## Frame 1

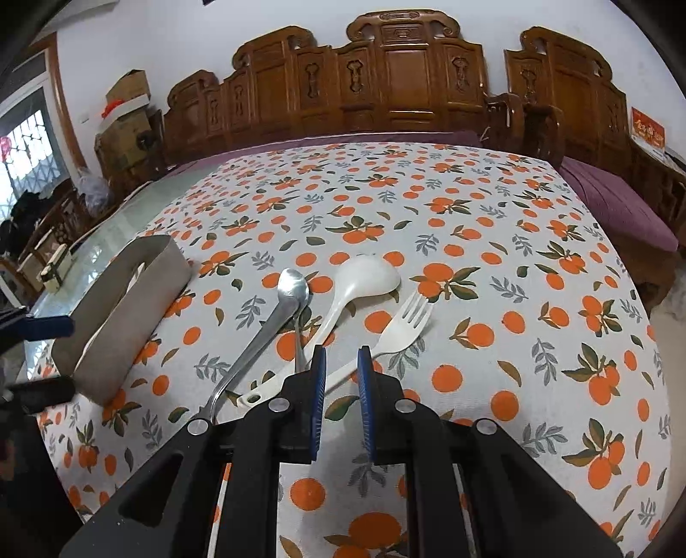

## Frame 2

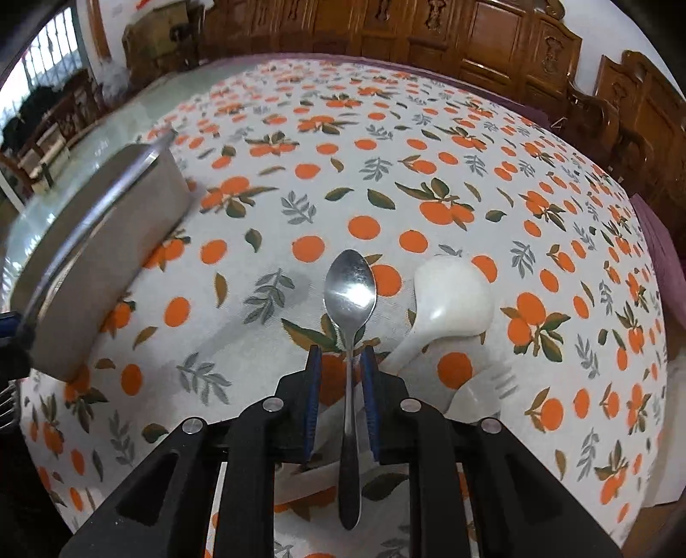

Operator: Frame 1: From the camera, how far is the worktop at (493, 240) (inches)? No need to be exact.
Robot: The worktop at (493, 240) has a depth from the camera of 10 inches.
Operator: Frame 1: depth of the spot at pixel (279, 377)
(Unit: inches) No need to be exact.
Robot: In camera coordinates, the spot at pixel (279, 377) has a depth of 7 inches.
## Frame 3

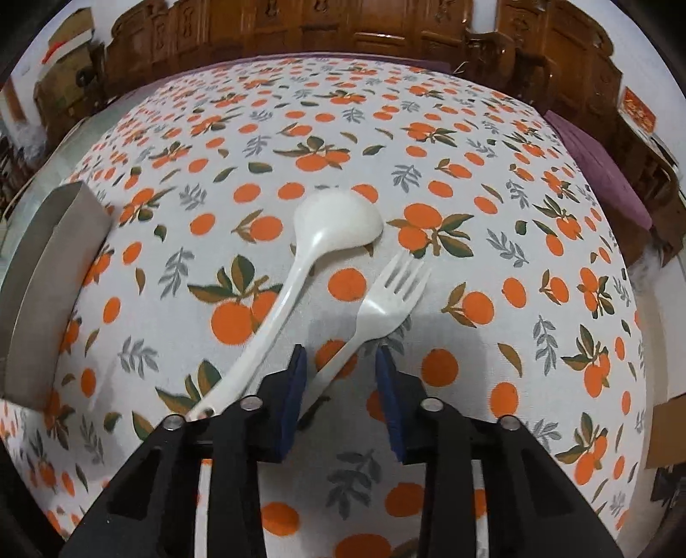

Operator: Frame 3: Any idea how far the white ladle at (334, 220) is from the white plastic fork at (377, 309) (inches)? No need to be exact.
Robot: The real-world distance between the white ladle at (334, 220) and the white plastic fork at (377, 309) is approximately 2 inches.
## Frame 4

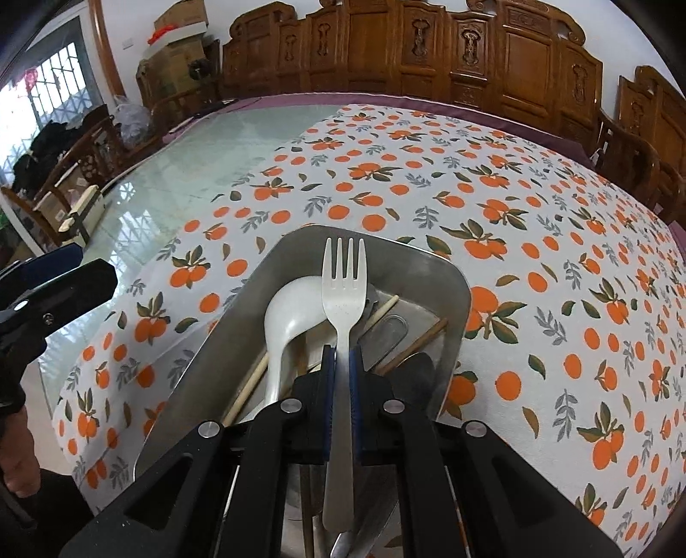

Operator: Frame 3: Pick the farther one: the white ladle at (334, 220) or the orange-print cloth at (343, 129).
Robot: Looking at the white ladle at (334, 220) and the orange-print cloth at (343, 129), the one further back is the orange-print cloth.
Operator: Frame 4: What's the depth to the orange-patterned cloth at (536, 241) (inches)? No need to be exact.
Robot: The distance from the camera to the orange-patterned cloth at (536, 241) is 8 inches.
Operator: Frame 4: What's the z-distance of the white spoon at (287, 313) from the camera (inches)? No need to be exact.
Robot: The distance between the lens and the white spoon at (287, 313) is 6 inches.
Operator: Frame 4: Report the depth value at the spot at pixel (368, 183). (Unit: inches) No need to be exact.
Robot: Relative to the camera, the spot at pixel (368, 183) sits at a depth of 11 inches.
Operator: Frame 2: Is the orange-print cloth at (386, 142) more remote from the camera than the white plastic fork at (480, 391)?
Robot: Yes.
